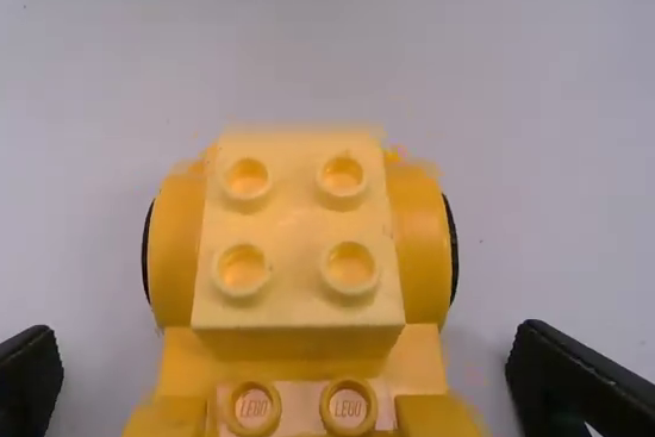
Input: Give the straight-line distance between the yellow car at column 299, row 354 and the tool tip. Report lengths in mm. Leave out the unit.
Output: 19
